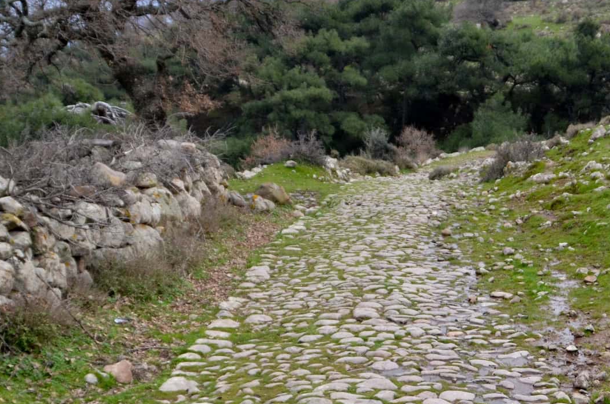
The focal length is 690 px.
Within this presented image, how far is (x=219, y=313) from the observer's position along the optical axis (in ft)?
30.0

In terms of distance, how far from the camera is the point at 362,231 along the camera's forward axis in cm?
1393

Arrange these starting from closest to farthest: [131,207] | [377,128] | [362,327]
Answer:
[362,327] → [131,207] → [377,128]

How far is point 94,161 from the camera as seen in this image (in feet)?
35.7

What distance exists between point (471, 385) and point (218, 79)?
1680 cm

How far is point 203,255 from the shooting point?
1123 cm

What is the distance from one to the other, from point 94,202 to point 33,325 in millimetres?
3026

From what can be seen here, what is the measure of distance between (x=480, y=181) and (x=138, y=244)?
11.8 m

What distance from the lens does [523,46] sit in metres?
32.7

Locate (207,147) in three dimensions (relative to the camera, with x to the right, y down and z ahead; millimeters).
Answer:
(-2234, -1249, 16576)

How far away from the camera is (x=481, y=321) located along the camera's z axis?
26.0 feet

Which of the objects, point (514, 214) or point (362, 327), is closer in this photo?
point (362, 327)

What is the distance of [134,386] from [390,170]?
20.5 m

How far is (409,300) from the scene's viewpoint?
8.94 meters

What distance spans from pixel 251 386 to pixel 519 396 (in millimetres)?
2480

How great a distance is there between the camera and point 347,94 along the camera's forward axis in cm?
3405

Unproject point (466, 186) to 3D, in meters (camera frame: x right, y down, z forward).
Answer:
(4.55, -0.43, 19.14)

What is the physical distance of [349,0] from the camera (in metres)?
38.1

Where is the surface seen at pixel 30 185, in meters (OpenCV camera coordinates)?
(-3.40, -0.18, 8.97)

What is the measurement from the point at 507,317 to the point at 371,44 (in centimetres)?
2960

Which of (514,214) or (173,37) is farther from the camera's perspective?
(173,37)

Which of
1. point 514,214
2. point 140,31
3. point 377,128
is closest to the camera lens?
point 514,214

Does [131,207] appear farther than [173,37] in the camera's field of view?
No
